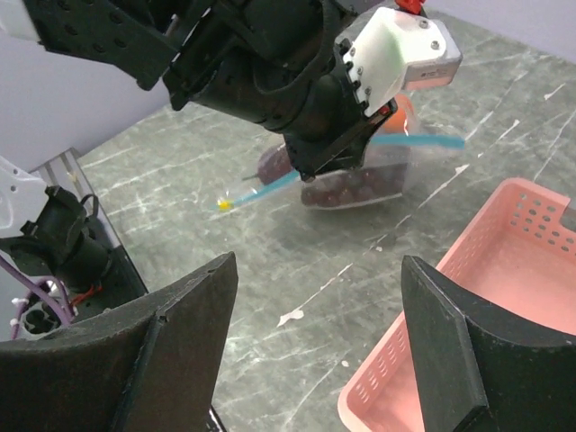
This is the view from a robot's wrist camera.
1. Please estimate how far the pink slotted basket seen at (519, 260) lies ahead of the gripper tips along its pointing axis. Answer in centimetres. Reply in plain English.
Projected onto the approach axis, the distance from the fingertips to the pink slotted basket seen at (519, 260) comes to 16.3 cm.
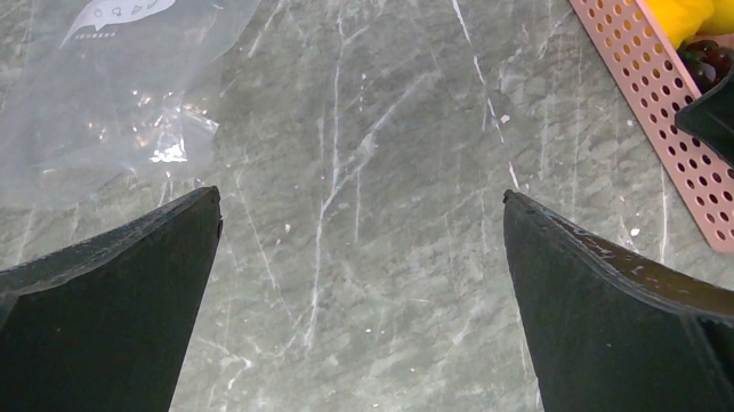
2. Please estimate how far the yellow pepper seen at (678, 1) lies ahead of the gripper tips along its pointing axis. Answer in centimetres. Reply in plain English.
Projected onto the approach axis, the distance from the fingertips to the yellow pepper seen at (678, 1) comes to 25.1 cm.
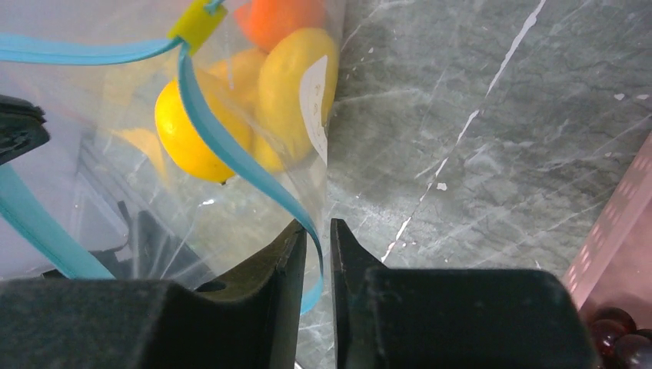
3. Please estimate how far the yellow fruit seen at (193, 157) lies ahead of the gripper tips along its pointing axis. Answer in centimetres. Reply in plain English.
Projected onto the approach axis, the distance from the fingertips to the yellow fruit seen at (193, 157) comes to 9.7 cm.
